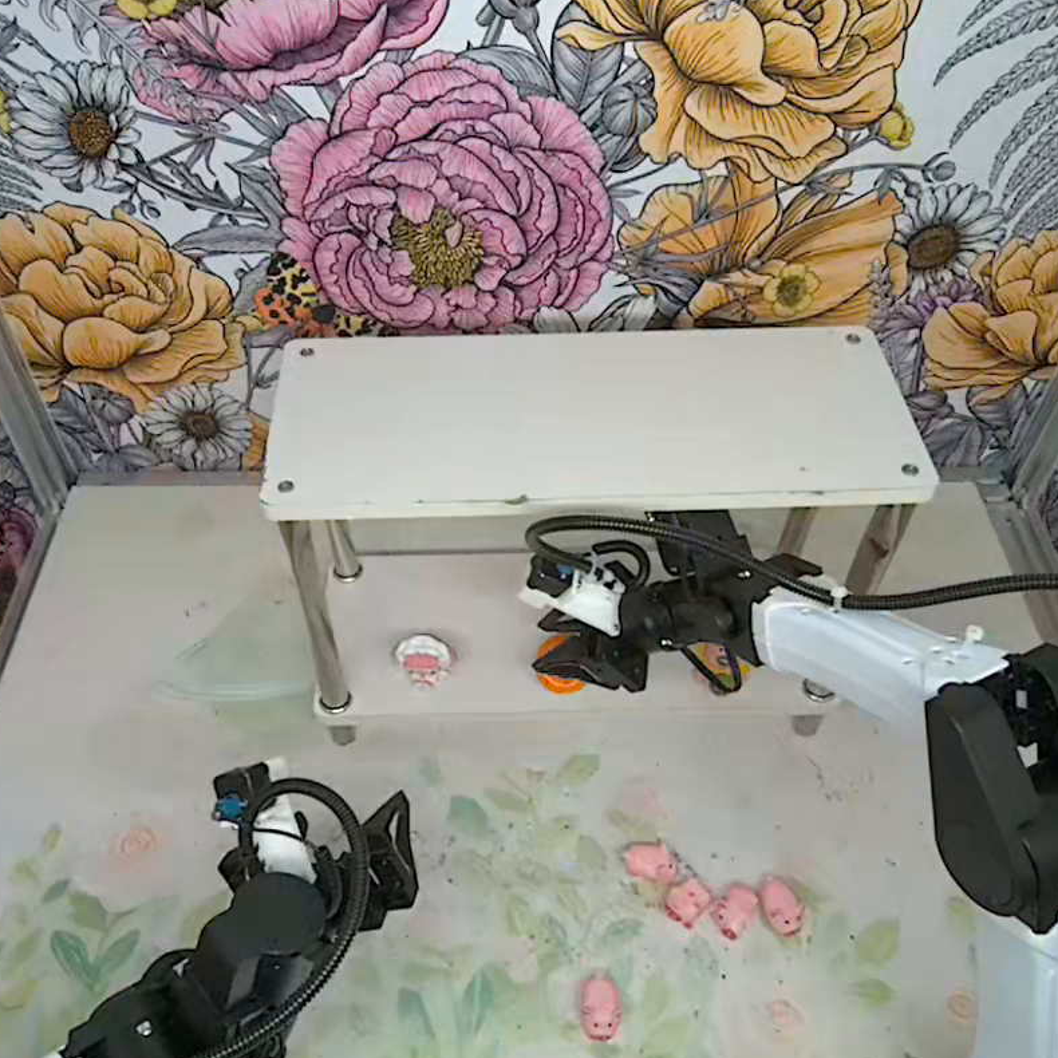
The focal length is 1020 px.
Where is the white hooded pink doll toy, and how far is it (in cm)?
(423, 659), 92.2 cm
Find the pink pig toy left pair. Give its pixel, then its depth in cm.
(685, 901), 87.4 cm
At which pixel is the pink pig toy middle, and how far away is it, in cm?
(734, 910), 87.0 cm
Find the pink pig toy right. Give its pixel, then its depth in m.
(776, 899), 0.883 m
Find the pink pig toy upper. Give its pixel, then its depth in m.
(652, 861), 0.900 m
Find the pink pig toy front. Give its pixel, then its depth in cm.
(600, 1005), 82.6 cm
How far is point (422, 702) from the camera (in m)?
0.948
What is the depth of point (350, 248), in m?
1.030
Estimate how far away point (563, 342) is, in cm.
111.3
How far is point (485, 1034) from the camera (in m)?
0.831
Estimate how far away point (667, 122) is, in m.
0.941
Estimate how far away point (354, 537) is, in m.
1.022
